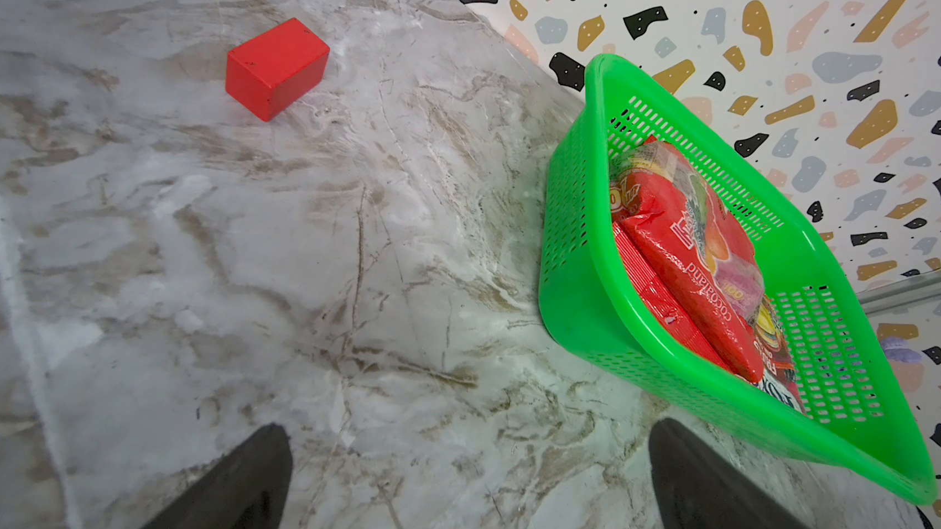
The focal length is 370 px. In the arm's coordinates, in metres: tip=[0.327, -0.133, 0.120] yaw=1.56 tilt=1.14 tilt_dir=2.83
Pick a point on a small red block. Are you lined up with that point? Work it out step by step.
Small red block: pixel (276, 68)
Going straight down, the gripper lands at: (343, 463)
Gap right in the image ≈ -0.080 m
Gap up in the image ≈ 0.177 m
Image right, in the arm's axes = (cos(yaw), sin(yaw)) = (cos(1.56), sin(1.56)) = (0.011, 1.000)
Image up, in the arm's axes = (-sin(yaw), cos(yaw)) = (-1.000, 0.011)
Move = gap right · image right + gap up · image up = -0.080 · (0.011, 1.000) + 0.177 · (-1.000, 0.011) = (-0.178, -0.078) m
Target = tip + move = (0.327, -0.133) + (-0.178, -0.078) = (0.149, -0.211) m
Length of the move = √((-0.178)² + (-0.078)²) = 0.194 m
Lined up (within 0.02 m)? 0.194 ≥ 0.02, so no
